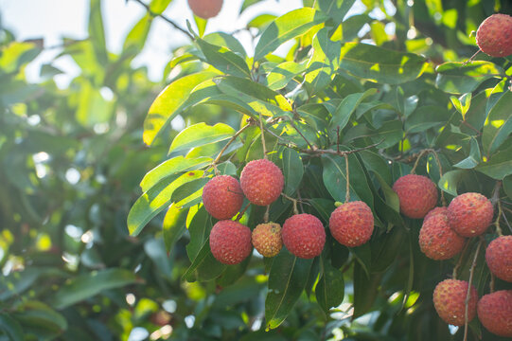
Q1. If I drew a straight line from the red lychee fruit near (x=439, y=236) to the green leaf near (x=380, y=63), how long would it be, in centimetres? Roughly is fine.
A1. 16

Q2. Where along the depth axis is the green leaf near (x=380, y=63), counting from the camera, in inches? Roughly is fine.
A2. 23

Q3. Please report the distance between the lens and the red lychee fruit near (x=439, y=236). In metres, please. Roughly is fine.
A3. 0.50

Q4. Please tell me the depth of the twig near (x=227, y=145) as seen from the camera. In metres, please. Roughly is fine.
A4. 0.53

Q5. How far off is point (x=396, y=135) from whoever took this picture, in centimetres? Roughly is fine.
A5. 58

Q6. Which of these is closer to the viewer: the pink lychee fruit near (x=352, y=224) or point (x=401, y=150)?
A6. pink lychee fruit near (x=352, y=224)

